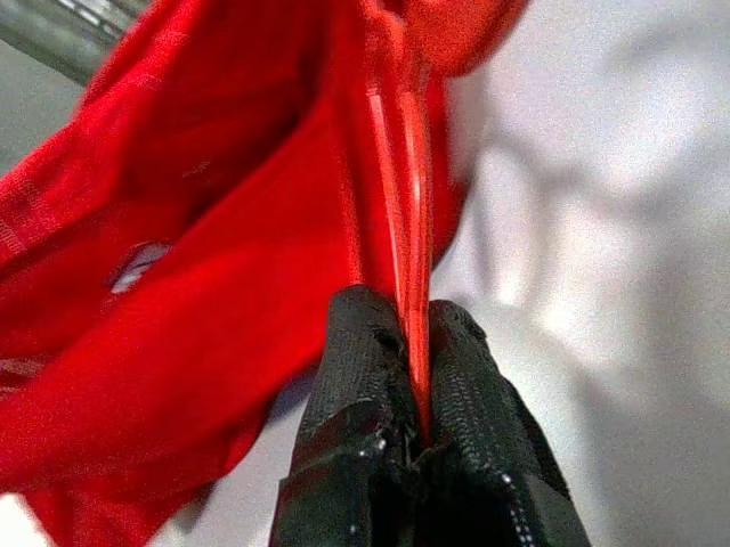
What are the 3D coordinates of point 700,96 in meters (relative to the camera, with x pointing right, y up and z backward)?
(0.081, 0.041, -0.110)

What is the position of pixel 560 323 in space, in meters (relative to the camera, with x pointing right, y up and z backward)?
(0.051, -0.014, -0.118)

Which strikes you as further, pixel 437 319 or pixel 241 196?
pixel 241 196

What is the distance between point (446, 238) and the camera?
0.163m

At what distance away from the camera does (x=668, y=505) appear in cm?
8.5

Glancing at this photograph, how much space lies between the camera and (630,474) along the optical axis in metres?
0.092

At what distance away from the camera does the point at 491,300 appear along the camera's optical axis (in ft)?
0.456

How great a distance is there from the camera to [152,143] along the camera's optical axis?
0.184 m

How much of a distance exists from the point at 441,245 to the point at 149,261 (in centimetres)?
12.7

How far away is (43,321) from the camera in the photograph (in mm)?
199

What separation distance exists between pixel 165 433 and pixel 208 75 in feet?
0.466

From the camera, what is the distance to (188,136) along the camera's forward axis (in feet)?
0.626

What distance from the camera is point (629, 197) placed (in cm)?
11.6

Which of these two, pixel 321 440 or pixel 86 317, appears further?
pixel 86 317

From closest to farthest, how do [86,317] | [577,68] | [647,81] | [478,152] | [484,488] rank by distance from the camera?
1. [484,488]
2. [647,81]
3. [577,68]
4. [478,152]
5. [86,317]

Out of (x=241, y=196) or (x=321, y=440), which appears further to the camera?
(x=241, y=196)

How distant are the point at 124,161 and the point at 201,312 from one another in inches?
2.62

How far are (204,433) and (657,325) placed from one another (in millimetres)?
172

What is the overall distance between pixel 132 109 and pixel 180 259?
59mm

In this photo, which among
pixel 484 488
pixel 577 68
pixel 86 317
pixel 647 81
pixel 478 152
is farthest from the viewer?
pixel 86 317

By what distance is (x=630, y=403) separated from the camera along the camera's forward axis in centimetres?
9.8

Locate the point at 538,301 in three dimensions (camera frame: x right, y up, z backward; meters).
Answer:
(0.048, -0.009, -0.126)

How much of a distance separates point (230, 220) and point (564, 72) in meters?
0.134
